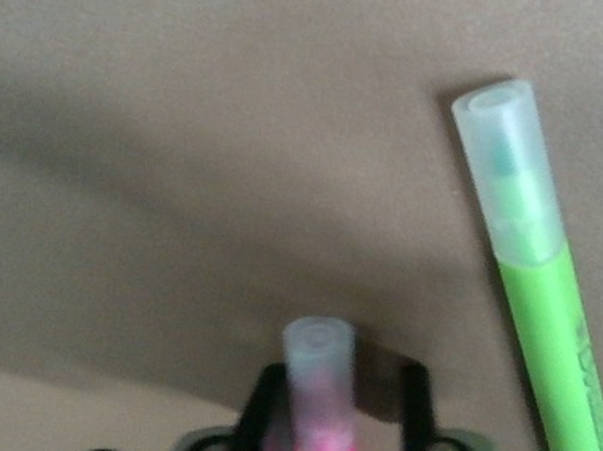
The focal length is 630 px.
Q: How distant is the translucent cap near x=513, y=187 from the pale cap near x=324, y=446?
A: approximately 3.2 inches
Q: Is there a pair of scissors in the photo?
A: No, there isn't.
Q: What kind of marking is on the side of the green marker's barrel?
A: Dark printed lettering, too blurry to read
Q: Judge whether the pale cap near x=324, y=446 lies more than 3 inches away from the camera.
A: yes
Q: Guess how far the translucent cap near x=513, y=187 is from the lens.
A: approximately 4.6 inches
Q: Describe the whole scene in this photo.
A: Two markers with translucent caps are on or above a plain brownish-grey surface. A bright green one lies at the right, and a pink one is at the bottom between the dark fingers of a gripper. The image is slightly blurry, and soft shadows fall across the surface.
